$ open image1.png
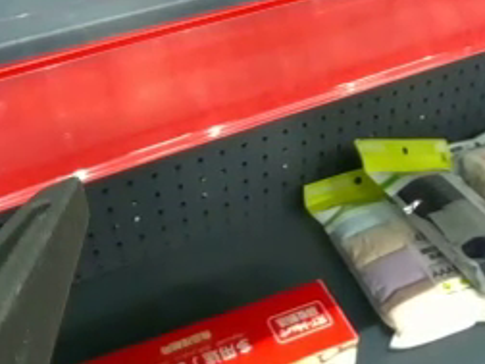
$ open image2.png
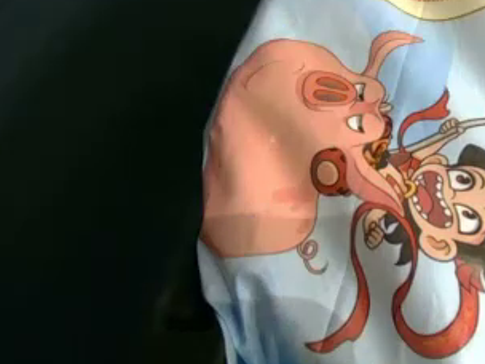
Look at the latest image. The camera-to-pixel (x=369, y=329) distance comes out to 3.1 in.
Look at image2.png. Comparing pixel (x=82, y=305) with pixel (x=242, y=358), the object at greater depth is pixel (x=82, y=305).
